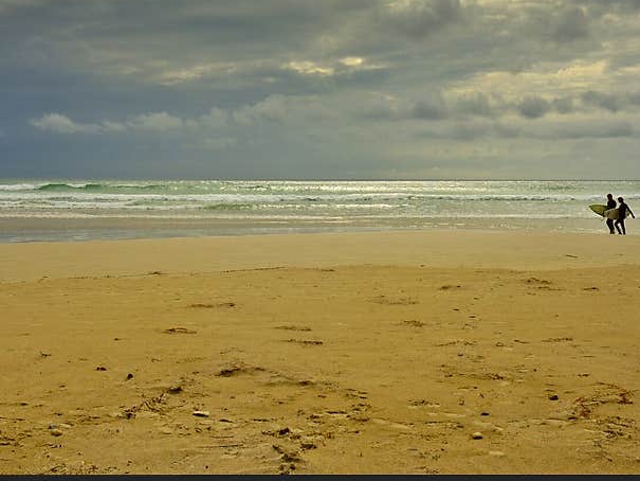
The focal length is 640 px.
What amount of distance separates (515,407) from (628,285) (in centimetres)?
690

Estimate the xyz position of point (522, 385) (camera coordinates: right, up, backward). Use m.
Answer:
(1.62, -1.16, -5.32)

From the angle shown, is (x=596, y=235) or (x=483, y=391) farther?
(x=596, y=235)

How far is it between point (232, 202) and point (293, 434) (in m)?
40.5

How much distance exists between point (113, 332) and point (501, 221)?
74.5ft

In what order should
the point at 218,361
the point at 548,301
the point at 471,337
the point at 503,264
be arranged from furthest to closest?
the point at 503,264 > the point at 548,301 > the point at 471,337 > the point at 218,361

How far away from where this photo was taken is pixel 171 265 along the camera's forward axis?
13379mm

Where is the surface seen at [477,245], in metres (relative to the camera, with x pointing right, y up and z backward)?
(4.26, -0.12, -17.65)

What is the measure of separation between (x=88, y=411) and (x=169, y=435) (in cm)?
82

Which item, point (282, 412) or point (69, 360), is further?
point (69, 360)

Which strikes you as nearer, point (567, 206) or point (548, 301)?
point (548, 301)

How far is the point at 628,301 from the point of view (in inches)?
363

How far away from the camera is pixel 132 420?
4.42m

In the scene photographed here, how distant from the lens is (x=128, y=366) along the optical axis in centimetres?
575

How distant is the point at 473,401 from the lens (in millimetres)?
4915

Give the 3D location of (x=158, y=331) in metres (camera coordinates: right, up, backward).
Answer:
(-1.80, -1.00, -7.15)

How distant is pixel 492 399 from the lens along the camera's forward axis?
16.2ft

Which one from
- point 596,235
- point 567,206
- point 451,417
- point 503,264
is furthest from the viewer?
point 567,206

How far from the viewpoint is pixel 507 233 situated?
69.8 ft

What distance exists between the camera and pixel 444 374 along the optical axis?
5594 millimetres

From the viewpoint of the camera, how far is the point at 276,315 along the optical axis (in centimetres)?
804
